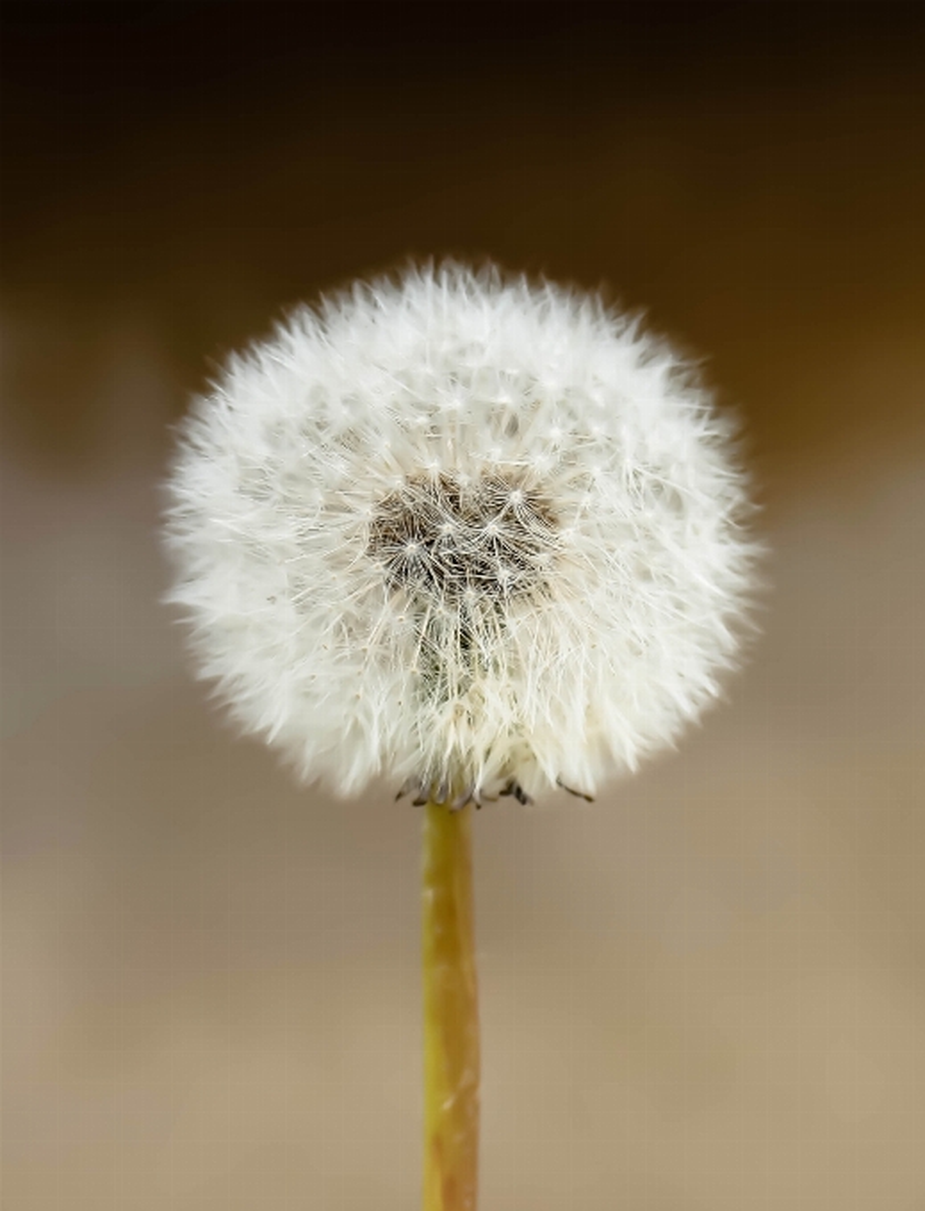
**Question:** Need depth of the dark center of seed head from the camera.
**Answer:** 0.078 meters

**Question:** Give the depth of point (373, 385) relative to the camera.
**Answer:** 0.081 meters

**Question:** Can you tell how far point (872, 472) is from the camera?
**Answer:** 0.113 meters

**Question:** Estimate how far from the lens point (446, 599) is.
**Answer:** 0.079 meters

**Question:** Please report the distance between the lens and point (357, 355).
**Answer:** 0.084 meters

